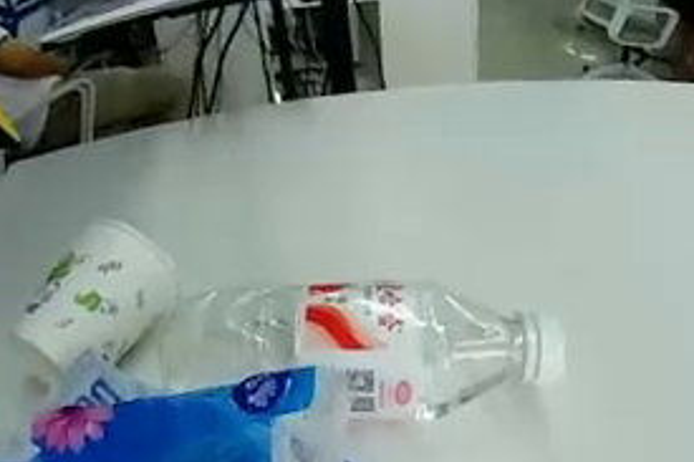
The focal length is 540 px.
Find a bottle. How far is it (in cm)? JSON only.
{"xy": [417, 347], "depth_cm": 20.7}
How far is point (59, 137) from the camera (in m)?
1.386
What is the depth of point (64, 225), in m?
0.415
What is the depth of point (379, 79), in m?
1.856
